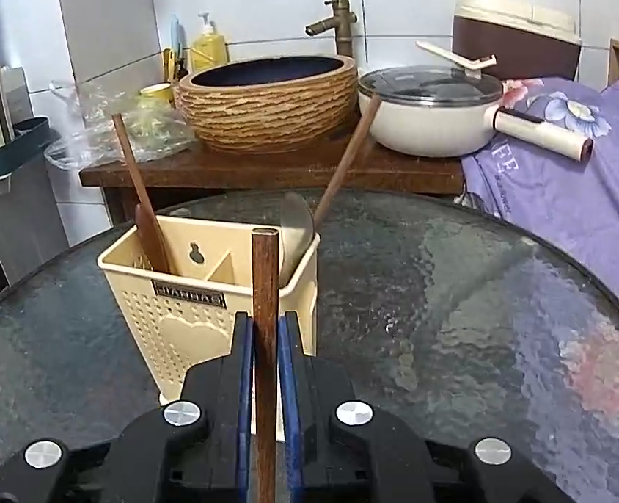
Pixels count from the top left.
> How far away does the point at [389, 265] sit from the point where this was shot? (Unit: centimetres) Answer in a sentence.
From the viewpoint of this photo, the point at [389, 265] is 53.8 cm away.
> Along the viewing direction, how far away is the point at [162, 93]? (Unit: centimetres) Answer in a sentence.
In camera coordinates, the point at [162, 93] has a depth of 106.0 cm.
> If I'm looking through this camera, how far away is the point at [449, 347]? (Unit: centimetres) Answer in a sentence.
Seen from the camera, the point at [449, 347] lies at a depth of 41.4 cm.
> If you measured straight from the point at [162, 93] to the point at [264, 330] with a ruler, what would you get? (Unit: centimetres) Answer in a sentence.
From the point at [162, 93] to the point at [264, 330] it is 109.1 cm.
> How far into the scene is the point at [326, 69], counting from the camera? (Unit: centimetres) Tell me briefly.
The depth of the point at [326, 69] is 101.4 cm.
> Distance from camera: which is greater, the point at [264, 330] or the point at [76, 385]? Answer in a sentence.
Between the point at [264, 330] and the point at [76, 385], the object deeper in the scene is the point at [76, 385].
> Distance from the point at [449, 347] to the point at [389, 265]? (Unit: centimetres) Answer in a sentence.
The vector from the point at [389, 265] to the point at [449, 347] has a length of 15.0 cm.
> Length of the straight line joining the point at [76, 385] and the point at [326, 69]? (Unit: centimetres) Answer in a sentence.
distance from the point at [76, 385] to the point at [326, 69] is roughly 88.6 cm
